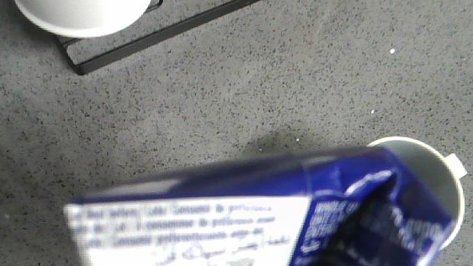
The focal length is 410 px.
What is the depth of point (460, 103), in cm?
42.6
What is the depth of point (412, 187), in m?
0.070
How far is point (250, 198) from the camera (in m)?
0.062
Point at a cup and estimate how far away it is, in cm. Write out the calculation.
Pixel: (441, 172)
Edges: (403, 137), (462, 221)
Apparent span = √((462 - 403)² + (221 - 137)²) = 103 px
Actual span ≈ 7.1 cm
Distance = focal length · actual span / apparent span = 410 · 7.1 / 103 = 28.3 cm
